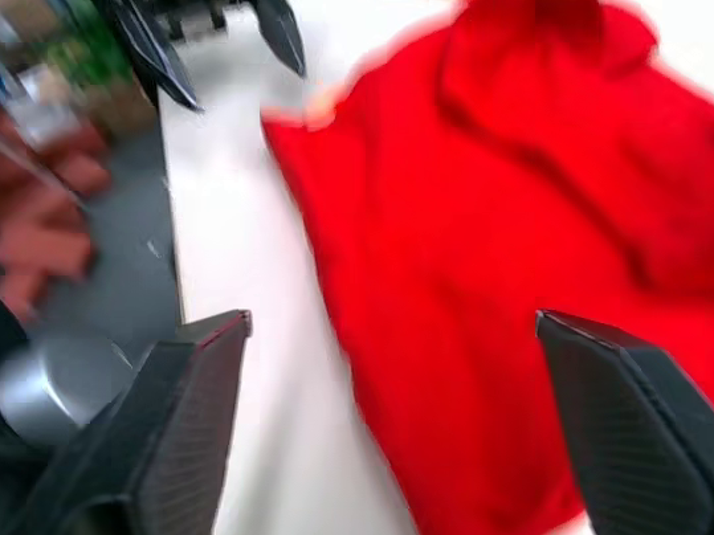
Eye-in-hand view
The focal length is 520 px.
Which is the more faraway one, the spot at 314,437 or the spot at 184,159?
the spot at 184,159
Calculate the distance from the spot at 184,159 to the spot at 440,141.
15.9 cm
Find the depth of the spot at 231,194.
28.7 cm
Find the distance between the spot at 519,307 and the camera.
19.2 cm
